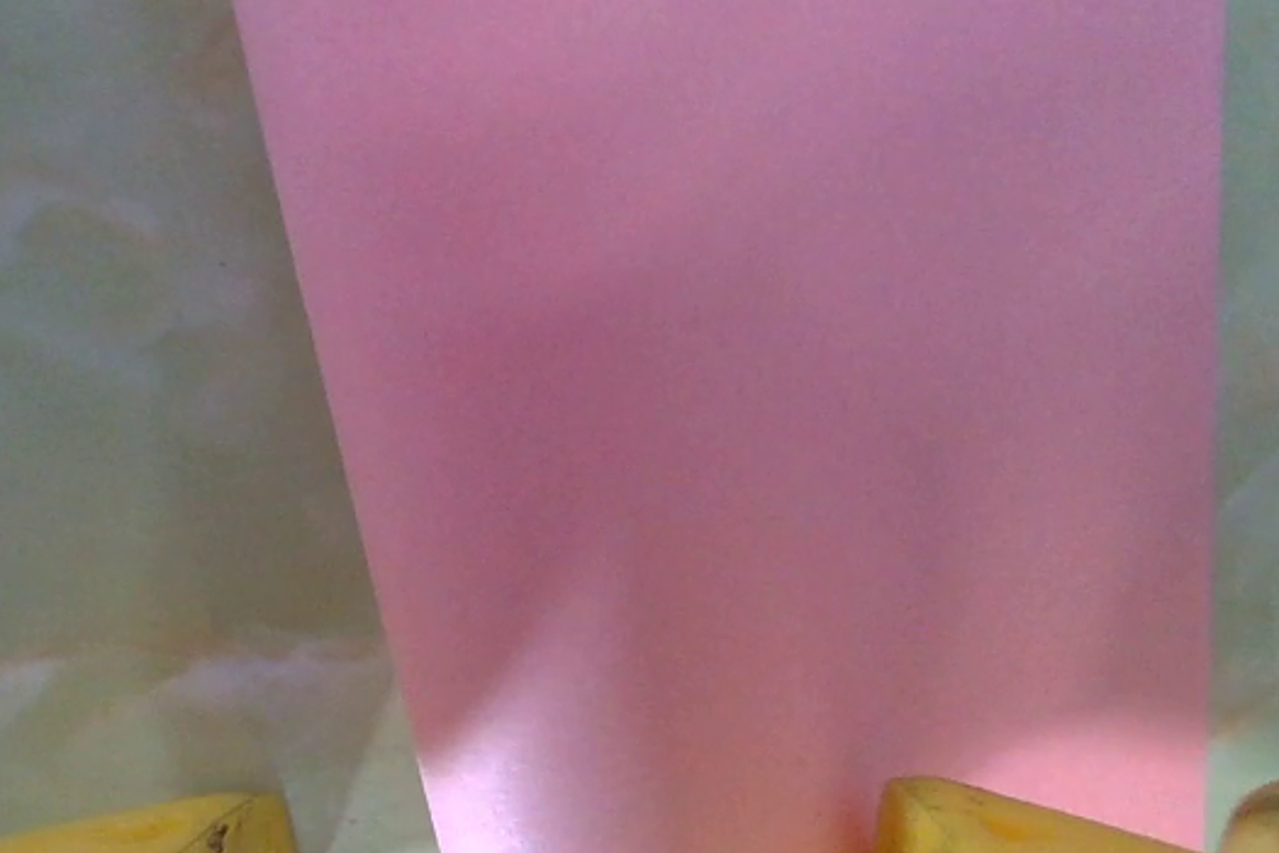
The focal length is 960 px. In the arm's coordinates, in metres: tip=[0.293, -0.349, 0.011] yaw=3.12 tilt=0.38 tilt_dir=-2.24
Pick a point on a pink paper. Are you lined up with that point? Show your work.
Pink paper: at (756, 232)
Where the gripper would land: (569, 764)
Error right in the image ≈ 0.016 m
Error up in the image ≈ 0.052 m
Image right, in the arm's axes = (cos(yaw), sin(yaw)) = (cos(3.12), sin(3.12)) = (-1.000, 0.022)
Image up, in the arm's axes = (-sin(yaw), cos(yaw)) = (-0.022, -1.000)
Move = error right · image right + error up · image up = 0.016 · (-1.000, 0.022) + 0.052 · (-0.022, -1.000) = (-0.017, -0.052) m
Target = tip + move = (0.293, -0.349) + (-0.017, -0.052) = (0.276, -0.401) m
Distance to move = √((-0.017)² + (-0.052)²) = 0.055 m
Lined up (within 0.02 m)? 0.055 ≥ 0.02, so no
